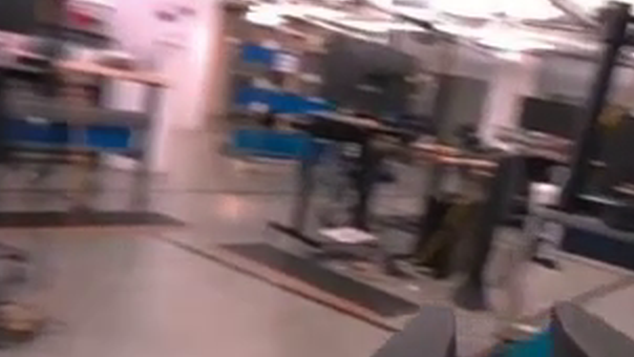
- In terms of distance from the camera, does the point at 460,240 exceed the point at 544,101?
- no
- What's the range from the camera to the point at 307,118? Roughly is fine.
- 4.6 m
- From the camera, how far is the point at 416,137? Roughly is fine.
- 4.7 m
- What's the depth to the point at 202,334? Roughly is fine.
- 3.0 m
